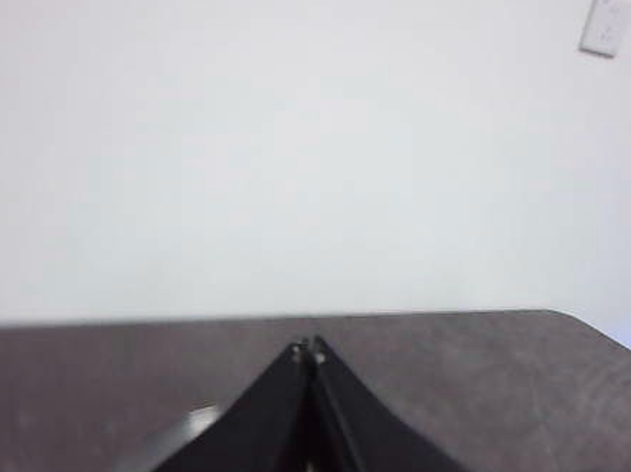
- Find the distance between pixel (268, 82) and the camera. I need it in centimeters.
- 86.0 cm or so.
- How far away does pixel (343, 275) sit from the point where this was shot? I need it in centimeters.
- Maybe 102.8 cm.
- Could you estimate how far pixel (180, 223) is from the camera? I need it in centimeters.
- Roughly 88.0 cm from the viewpoint.
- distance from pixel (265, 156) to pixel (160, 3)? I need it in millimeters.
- Best guess: 238 mm.
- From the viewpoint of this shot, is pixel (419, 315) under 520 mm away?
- no
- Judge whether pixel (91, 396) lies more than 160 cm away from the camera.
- no
